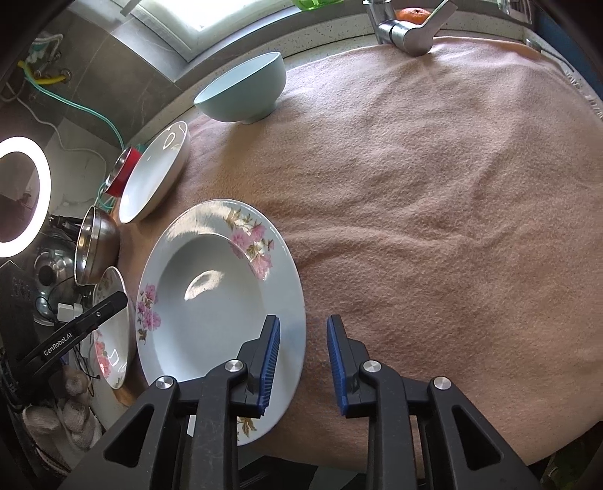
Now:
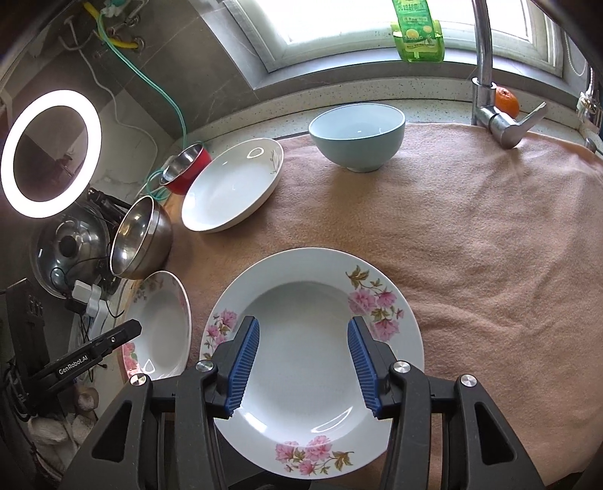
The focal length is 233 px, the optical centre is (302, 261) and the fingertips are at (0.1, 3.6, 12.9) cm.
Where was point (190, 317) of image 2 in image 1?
[128, 300]
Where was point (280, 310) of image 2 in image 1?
[187, 272]
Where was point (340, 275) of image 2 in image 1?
[220, 222]
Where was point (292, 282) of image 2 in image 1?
[188, 242]
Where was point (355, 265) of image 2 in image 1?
[230, 208]
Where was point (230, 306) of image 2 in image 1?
[150, 279]
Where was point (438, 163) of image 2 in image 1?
[331, 88]
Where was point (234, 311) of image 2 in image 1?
[153, 283]
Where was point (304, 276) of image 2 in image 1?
[195, 233]
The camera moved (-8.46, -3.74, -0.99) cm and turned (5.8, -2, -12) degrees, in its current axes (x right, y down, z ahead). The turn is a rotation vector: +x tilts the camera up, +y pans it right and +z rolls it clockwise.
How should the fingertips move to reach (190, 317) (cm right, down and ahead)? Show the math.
Same point in image 1: (128, 300)
Lens distortion: too large to triangulate
Estimated depth ≈ 22.8 cm
Right of the camera ≈ -12.3 cm
Down from the camera ≈ 6.1 cm
From the fingertips = (right, down, depth) - fingertips = (-12.3, 6.1, 22.8) - (0.1, 3.6, 12.9) = (-12.4, 2.5, 9.9) cm
Between the fingers? no
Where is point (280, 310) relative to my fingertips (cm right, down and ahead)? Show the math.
Same point in image 1: (187, 272)
Lens distortion: too large to triangulate
Estimated depth ≈ 21.4 cm
Right of the camera = (x - centre x) · depth / focal length = (280 - 302) · 21.4 / 233 = -2.0 cm
Down from the camera = (y - centre y) · depth / focal length = (310 - 261) · 21.4 / 233 = 4.5 cm
From the fingertips = (right, down, depth) - fingertips = (-2.0, 4.5, 21.4) - (0.1, 3.6, 12.9) = (-2.1, 0.9, 8.5) cm
Between the fingers? no
